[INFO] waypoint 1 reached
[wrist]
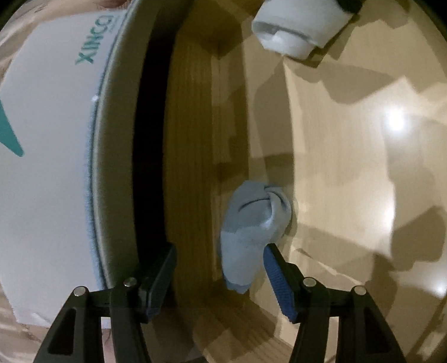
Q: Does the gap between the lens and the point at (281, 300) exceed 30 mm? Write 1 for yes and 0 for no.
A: 1
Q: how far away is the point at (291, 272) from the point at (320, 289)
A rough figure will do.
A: around 19 mm
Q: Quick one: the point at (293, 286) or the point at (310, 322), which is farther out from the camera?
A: the point at (293, 286)
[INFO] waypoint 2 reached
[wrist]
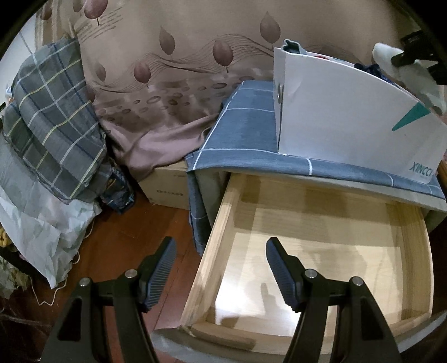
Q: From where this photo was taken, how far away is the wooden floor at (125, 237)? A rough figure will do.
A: around 637 mm
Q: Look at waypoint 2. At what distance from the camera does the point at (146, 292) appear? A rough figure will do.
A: around 65 mm
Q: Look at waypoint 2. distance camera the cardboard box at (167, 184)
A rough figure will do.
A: around 584 mm
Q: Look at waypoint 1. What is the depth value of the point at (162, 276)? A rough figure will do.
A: around 79 mm
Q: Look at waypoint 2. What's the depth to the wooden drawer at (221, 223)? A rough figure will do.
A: around 212 mm
